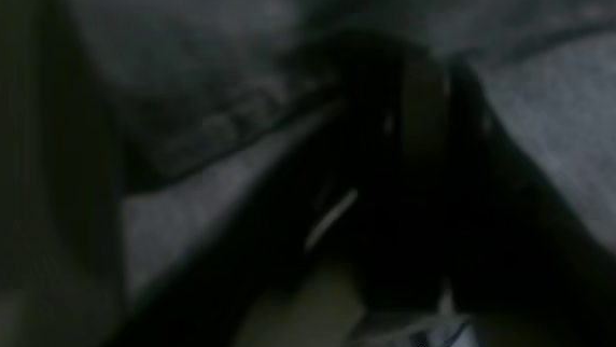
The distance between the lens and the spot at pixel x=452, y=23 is 114 millimeters.
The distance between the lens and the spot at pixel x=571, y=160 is 117 millimeters.
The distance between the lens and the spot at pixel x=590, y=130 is 117 millimeters.
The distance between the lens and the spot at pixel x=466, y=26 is 115 millimeters.
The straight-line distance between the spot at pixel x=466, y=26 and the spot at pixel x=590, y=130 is 35 millimeters.
